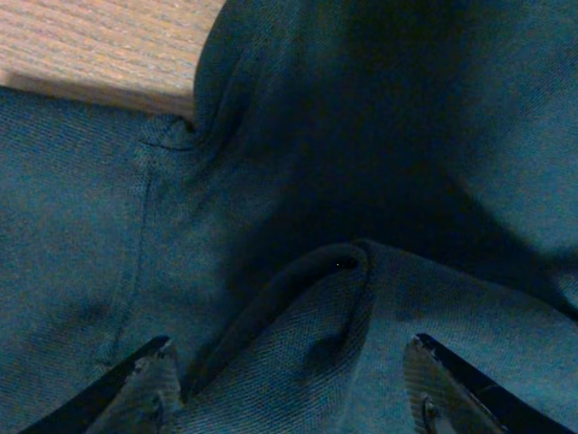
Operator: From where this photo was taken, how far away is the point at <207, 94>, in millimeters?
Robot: about 134 mm
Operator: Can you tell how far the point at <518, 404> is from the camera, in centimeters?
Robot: about 6.3 cm
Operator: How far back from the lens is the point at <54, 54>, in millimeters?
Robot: about 135 mm
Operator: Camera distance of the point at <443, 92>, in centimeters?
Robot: about 13.7 cm
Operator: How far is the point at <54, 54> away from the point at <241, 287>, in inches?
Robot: about 4.1 in
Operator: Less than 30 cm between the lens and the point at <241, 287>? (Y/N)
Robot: Y
